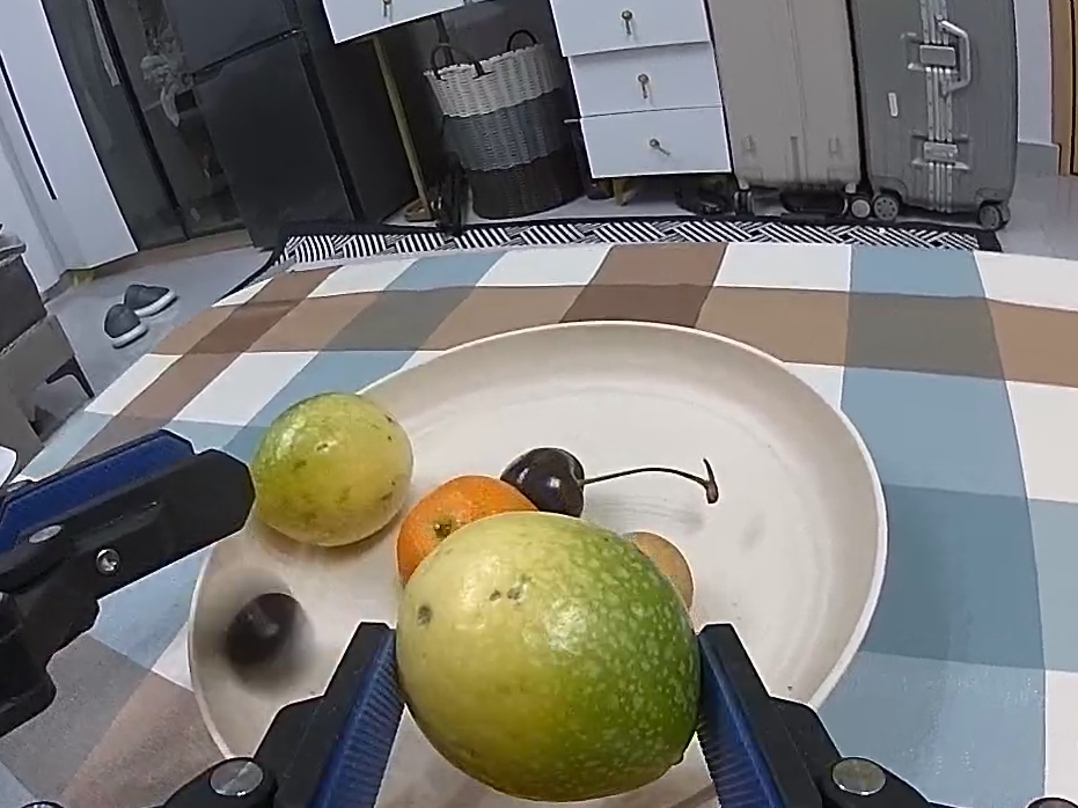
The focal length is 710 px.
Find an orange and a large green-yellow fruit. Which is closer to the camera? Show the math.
Orange: pixel (463, 500), depth ≈ 18.0 cm
Large green-yellow fruit: pixel (547, 652), depth ≈ 9.6 cm
Compare the depths: 9.6 < 18.0
Closer: large green-yellow fruit
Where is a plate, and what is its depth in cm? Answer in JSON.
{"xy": [785, 558], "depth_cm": 18.5}
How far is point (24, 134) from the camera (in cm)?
237.9
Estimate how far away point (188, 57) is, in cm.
180.6
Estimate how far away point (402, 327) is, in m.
0.364
